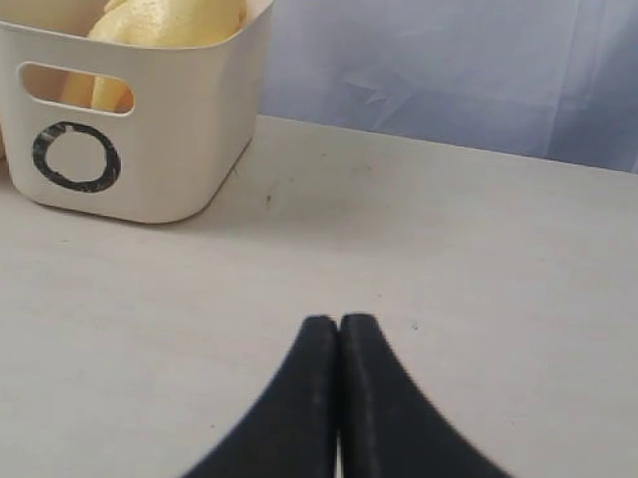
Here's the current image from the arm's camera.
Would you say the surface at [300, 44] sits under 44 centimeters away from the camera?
No.
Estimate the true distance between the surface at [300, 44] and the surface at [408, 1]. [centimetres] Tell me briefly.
Around 13.9 centimeters, point to point.
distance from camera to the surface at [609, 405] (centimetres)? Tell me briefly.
Around 38.8 centimeters.
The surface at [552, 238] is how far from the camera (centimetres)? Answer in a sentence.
The surface at [552, 238] sits about 54.5 centimeters away.
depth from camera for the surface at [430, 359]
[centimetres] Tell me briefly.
Around 40.3 centimeters.
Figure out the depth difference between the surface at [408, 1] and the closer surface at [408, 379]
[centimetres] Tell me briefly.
Around 61.5 centimeters, I think.
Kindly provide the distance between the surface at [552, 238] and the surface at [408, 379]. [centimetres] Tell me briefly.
approx 49.0 centimeters
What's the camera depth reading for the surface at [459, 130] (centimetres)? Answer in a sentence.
I'd say 78.3 centimeters.
